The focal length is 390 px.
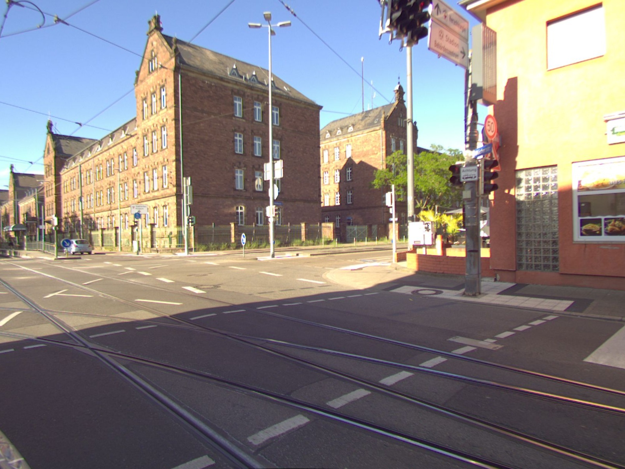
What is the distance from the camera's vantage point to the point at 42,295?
9971 millimetres

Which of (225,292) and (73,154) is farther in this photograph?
(73,154)

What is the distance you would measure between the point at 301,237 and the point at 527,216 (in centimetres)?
3545

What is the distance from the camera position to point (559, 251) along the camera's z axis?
1011 cm

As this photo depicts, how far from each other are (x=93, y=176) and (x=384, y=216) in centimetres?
4514

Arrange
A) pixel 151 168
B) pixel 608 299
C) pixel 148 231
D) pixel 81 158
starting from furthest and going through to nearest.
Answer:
1. pixel 81 158
2. pixel 151 168
3. pixel 148 231
4. pixel 608 299

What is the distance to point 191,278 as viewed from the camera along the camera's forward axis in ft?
46.3

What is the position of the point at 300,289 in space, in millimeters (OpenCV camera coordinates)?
(-349, 1532, 11144)

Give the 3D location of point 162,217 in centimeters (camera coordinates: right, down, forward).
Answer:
(-1500, -170, 3809)

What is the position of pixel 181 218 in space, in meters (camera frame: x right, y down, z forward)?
(-12.46, -1.49, 36.39)

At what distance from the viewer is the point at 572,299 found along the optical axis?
8.57m

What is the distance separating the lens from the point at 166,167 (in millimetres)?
37142

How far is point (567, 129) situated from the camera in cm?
965

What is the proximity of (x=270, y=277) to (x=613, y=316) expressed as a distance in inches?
390

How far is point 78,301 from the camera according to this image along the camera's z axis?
893 centimetres

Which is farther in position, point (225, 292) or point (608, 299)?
point (225, 292)

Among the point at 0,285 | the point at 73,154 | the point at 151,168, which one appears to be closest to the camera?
the point at 0,285

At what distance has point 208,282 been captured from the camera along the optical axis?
41.6ft

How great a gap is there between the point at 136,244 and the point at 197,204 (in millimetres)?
6904

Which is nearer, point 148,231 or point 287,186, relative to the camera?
point 148,231

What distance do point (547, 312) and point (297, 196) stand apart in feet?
133

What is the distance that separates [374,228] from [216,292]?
49683 mm

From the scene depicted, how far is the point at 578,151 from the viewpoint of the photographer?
373 inches
